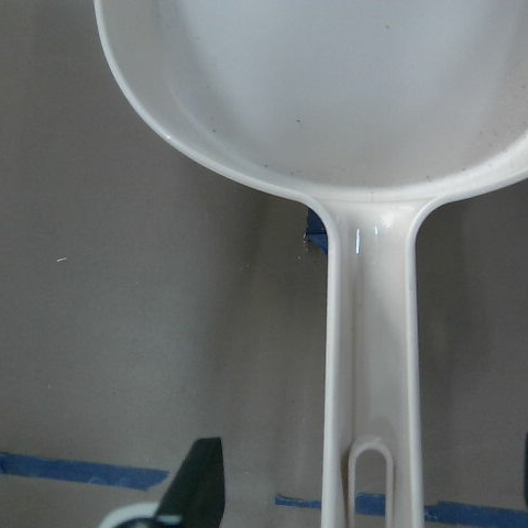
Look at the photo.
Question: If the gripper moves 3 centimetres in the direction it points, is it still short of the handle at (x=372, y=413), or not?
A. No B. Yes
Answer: A. No

